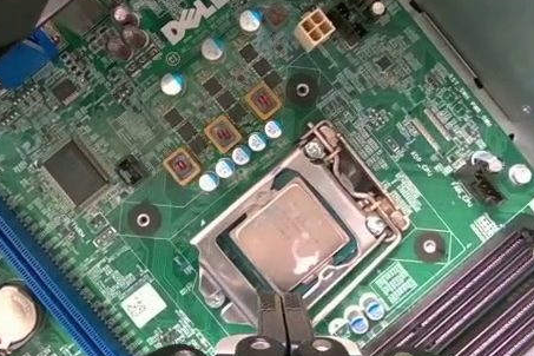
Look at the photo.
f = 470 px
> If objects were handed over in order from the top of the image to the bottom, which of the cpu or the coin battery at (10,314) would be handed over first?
the cpu
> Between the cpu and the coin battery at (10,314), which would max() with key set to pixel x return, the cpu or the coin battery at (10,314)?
the cpu
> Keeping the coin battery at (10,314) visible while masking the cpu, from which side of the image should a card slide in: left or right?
right
